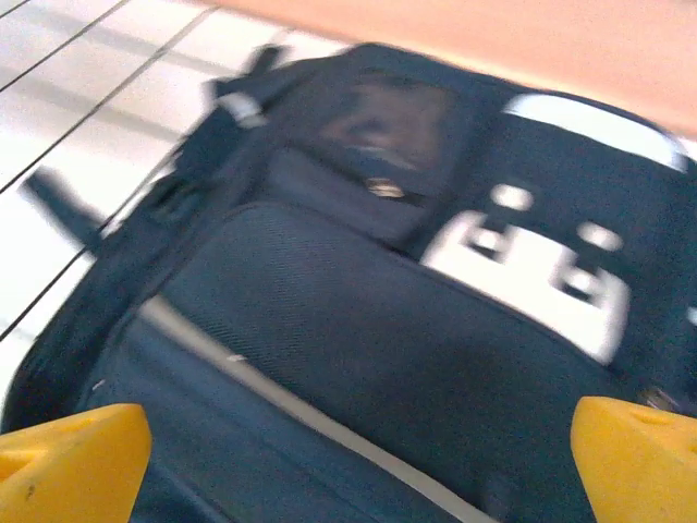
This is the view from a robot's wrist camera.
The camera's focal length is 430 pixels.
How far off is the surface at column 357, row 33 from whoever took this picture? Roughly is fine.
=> ~49cm
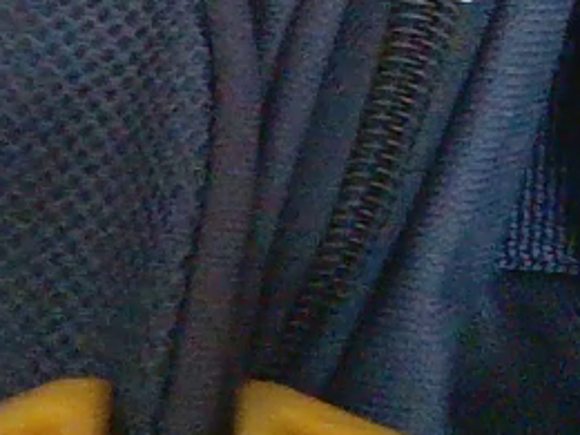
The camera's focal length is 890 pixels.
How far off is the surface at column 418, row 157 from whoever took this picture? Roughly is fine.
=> ~9cm
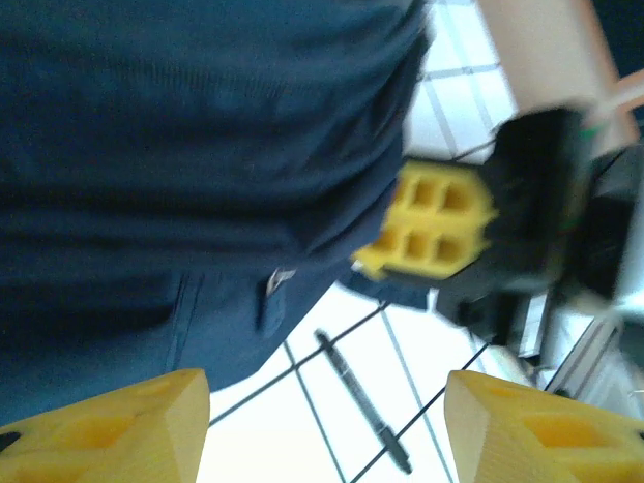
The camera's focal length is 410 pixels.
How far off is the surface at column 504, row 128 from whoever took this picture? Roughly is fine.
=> ~18cm
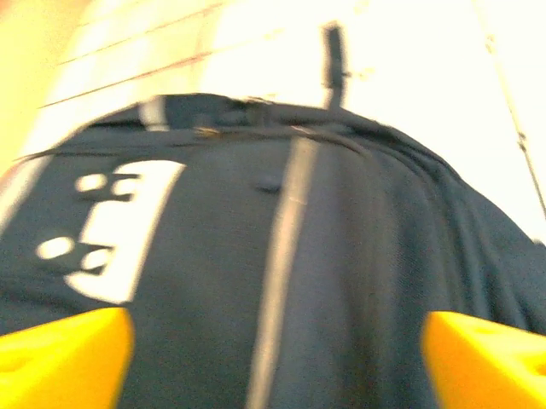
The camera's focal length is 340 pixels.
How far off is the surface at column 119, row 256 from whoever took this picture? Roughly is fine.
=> ~23cm
